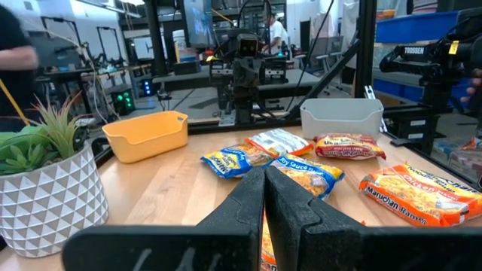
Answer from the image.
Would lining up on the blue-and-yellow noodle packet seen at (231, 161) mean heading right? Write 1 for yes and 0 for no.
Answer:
0
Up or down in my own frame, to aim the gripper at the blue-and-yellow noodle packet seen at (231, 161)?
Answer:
down
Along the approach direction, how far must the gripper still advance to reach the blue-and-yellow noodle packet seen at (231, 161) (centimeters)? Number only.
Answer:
34.3
